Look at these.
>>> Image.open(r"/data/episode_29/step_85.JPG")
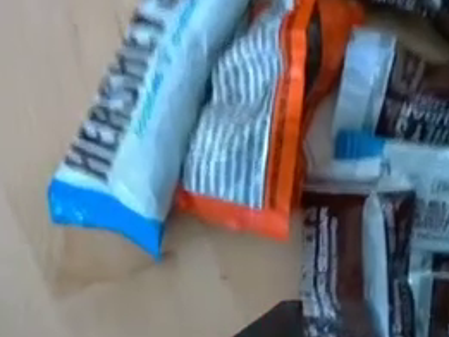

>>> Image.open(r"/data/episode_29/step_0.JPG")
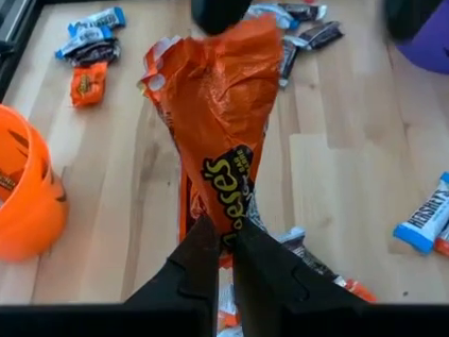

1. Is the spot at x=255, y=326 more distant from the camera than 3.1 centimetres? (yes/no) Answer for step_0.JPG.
Yes
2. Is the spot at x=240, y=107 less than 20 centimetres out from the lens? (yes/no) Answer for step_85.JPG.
Yes
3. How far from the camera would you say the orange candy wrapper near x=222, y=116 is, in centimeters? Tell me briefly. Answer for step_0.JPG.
It's roughly 9.1 centimetres from the lens.
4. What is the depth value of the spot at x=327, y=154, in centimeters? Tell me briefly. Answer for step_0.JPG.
About 40.5 centimetres from the camera.
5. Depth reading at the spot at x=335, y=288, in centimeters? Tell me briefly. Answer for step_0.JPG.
Estimated at 6.6 centimetres.
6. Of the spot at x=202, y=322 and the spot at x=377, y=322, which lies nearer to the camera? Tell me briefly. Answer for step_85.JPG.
The spot at x=377, y=322 is closer.
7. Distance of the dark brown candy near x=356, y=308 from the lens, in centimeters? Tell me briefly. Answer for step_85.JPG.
I'd estimate 13.5 centimetres.
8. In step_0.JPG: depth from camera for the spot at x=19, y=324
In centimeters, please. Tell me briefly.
Around 3.3 centimetres.
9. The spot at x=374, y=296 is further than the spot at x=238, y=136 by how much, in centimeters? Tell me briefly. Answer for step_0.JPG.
23.6 centimetres more distance.
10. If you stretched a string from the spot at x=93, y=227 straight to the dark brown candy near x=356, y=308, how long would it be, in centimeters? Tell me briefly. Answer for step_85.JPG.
~7.2 centimetres
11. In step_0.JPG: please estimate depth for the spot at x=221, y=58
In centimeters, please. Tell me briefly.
9.0 centimetres or so.
